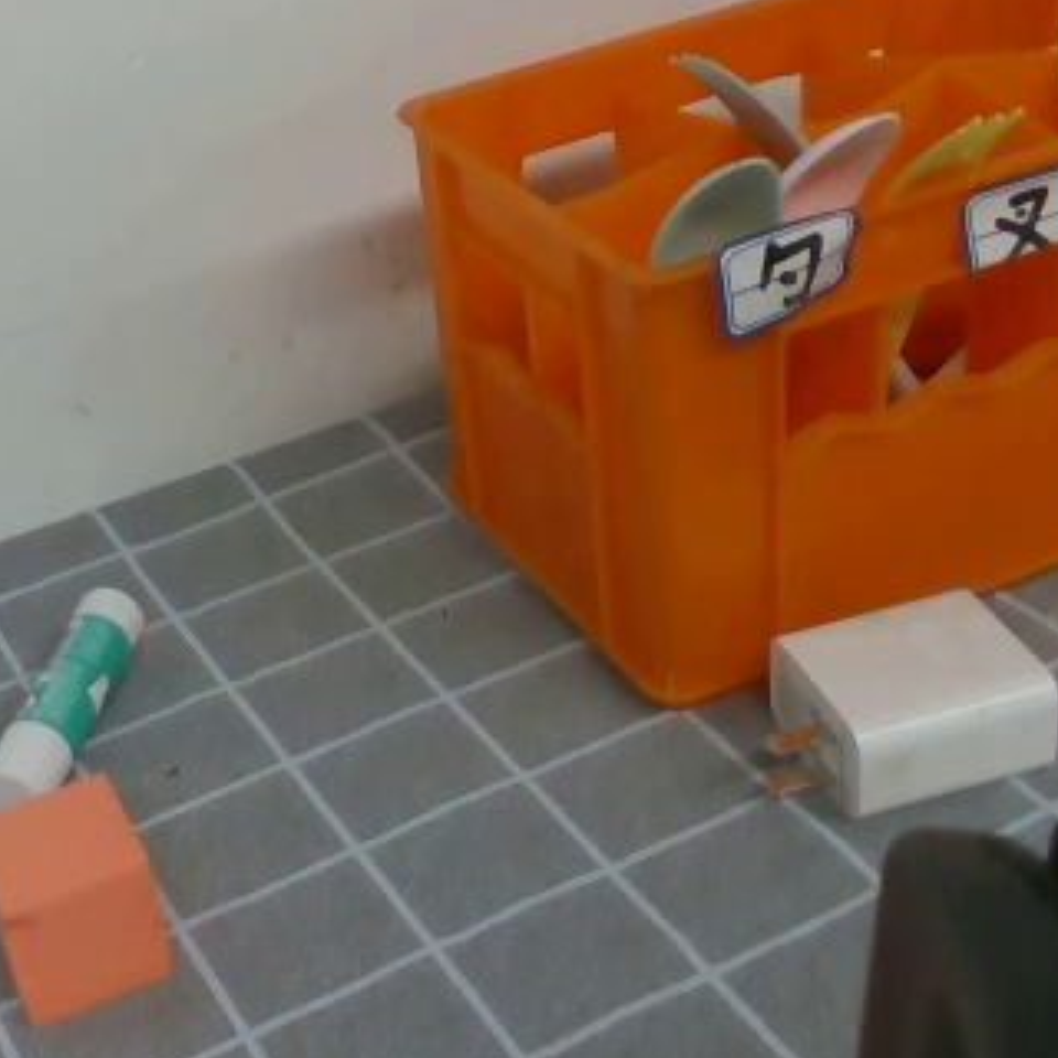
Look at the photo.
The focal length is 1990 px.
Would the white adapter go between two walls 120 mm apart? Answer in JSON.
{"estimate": true}
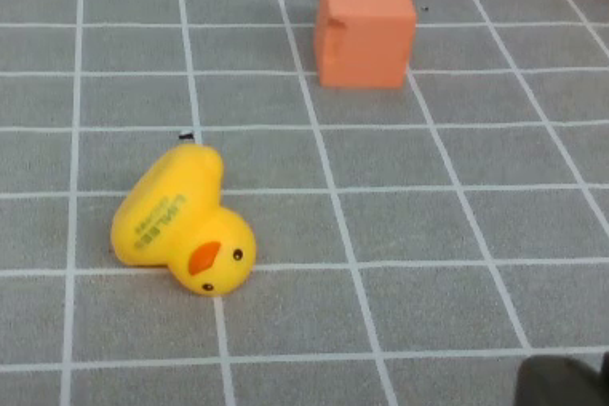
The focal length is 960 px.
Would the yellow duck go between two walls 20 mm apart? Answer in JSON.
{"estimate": false}
